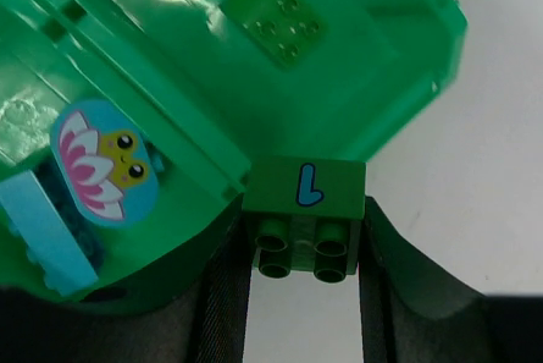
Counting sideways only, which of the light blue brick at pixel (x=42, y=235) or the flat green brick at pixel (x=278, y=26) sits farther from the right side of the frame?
the light blue brick

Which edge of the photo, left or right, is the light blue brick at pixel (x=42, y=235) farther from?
right

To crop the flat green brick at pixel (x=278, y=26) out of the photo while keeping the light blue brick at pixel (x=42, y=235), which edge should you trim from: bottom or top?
top

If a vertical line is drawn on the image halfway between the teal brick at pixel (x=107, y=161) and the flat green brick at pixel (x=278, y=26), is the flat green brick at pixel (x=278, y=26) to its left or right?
right

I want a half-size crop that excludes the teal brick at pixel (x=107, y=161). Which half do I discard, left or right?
left

